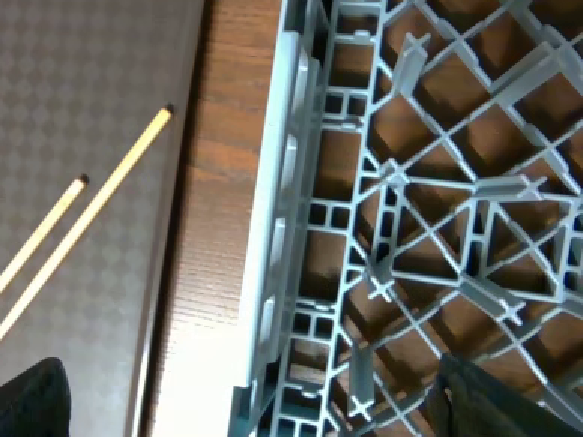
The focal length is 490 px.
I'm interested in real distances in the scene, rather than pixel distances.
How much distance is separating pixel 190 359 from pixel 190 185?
118mm

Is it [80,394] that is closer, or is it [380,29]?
[380,29]

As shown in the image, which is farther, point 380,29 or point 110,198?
point 110,198

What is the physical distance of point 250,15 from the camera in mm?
314

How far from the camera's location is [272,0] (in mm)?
312

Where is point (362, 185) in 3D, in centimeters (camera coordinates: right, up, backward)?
(4.1, 2.0, -29.5)

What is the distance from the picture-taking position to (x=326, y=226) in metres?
0.295

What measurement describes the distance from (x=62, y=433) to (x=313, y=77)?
21.3 centimetres

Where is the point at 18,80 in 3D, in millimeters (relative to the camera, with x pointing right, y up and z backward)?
(-197, 100, -334)

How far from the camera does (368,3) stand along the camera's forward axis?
0.935 ft

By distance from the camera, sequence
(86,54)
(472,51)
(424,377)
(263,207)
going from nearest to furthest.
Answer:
1. (263,207)
2. (472,51)
3. (424,377)
4. (86,54)

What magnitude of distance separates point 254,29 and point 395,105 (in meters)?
0.103

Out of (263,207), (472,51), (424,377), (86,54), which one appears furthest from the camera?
(86,54)

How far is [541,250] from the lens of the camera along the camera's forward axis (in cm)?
28.4

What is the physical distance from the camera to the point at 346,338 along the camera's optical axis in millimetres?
298

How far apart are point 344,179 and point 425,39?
0.370 ft

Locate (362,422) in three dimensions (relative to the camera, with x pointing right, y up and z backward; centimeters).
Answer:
(4.4, -12.7, -30.8)

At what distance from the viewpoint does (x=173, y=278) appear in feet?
1.068

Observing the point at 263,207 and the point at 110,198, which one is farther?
the point at 110,198

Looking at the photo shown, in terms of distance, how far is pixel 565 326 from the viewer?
11.49 inches

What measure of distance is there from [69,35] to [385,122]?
22.4 cm

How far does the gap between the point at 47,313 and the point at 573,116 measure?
0.357m

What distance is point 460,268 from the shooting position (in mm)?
284
